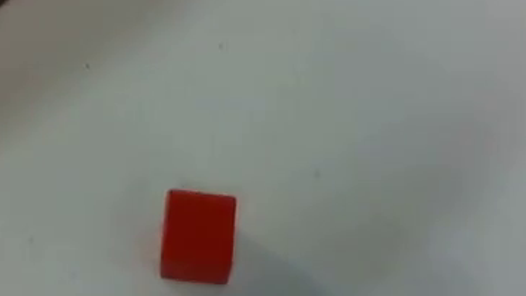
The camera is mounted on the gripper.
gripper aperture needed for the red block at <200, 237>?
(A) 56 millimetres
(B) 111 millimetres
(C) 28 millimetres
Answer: (C)
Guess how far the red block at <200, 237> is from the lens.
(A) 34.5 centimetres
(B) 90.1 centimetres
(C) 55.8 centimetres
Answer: (A)
